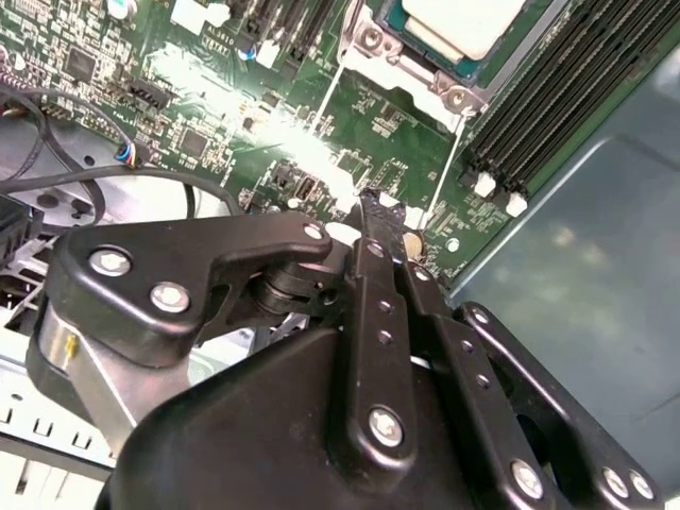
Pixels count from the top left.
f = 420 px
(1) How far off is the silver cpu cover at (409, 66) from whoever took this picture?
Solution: Close to 18.2 cm.
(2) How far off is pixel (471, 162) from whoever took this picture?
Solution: Close to 19.7 cm.
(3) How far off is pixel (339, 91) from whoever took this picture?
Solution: Close to 19.5 cm.
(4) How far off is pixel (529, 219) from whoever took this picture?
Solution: Close to 21.8 cm.
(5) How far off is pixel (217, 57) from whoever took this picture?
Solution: Close to 18.8 cm.
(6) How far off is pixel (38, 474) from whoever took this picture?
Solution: Close to 43.6 cm.
